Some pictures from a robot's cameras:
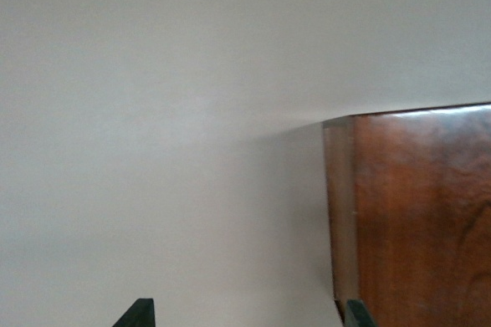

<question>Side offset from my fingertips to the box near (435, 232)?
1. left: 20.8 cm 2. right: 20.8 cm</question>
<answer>2</answer>
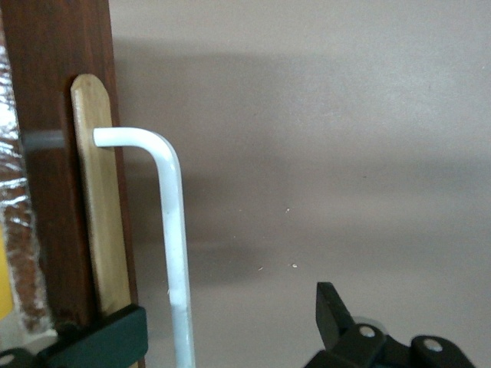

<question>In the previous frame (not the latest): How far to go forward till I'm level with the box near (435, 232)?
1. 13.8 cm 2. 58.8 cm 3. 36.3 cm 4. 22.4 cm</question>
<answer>4</answer>
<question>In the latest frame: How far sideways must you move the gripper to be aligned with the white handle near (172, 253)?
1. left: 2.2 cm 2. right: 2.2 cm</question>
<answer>1</answer>
